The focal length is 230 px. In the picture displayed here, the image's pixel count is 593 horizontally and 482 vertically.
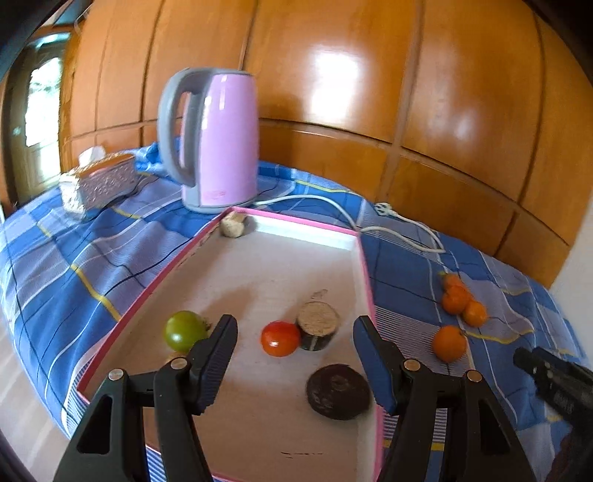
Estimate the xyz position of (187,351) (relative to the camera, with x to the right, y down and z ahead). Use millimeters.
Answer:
(-75, 65, 138)

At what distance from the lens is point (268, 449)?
104mm

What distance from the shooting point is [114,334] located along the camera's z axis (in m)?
0.118

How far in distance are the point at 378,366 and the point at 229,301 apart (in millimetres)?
159

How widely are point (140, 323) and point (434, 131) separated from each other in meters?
0.584

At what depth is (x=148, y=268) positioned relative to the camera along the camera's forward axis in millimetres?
220

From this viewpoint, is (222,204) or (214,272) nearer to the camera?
(214,272)

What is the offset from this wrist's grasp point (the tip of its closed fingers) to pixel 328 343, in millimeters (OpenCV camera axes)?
(29, 35, 47)

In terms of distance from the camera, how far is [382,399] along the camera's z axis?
0.222ft

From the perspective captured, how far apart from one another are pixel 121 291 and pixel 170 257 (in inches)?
3.25

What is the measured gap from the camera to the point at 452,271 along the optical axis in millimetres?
335

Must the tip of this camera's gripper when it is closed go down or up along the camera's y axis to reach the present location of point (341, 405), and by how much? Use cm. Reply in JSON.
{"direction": "down", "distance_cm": 5.7}

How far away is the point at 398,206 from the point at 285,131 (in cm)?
31.6

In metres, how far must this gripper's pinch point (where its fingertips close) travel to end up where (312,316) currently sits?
0.047

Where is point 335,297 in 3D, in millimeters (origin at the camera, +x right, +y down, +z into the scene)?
(43, 42, 234)

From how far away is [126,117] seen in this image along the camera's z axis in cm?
52.0

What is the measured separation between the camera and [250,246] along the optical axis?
28.8 centimetres

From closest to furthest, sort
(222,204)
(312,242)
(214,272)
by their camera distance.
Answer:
(214,272), (312,242), (222,204)

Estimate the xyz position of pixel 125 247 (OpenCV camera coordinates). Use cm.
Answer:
(-23.0, -1.5, 24.7)

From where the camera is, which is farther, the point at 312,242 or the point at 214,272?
the point at 312,242

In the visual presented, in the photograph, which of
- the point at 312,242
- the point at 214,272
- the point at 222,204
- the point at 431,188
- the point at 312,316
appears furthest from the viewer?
the point at 431,188

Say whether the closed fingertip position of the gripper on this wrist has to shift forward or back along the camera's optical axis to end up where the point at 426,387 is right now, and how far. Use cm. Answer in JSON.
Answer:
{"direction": "back", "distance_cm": 7.2}

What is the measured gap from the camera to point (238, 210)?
314 millimetres

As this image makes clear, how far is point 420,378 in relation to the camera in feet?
0.208

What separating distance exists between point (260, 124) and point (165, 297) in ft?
1.504

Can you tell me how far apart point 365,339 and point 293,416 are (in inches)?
3.32
